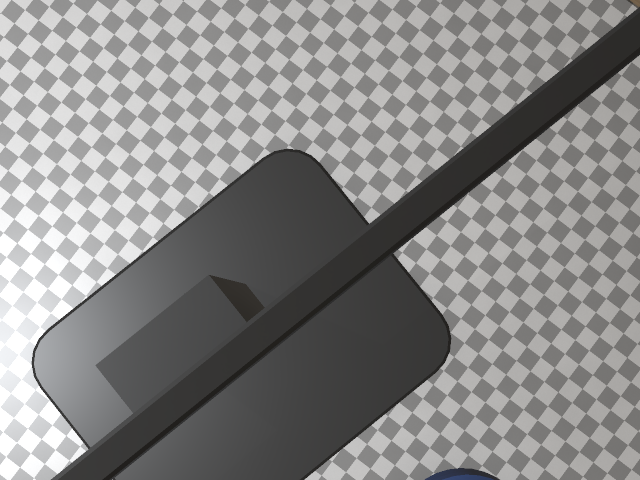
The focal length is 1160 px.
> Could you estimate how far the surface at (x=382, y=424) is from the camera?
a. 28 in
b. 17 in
a.
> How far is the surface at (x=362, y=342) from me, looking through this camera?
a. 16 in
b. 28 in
b.
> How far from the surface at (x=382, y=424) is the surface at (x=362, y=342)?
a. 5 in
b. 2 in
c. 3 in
b.
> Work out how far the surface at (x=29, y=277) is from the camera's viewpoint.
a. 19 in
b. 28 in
b.
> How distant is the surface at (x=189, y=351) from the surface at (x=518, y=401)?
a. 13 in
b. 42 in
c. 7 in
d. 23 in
a.
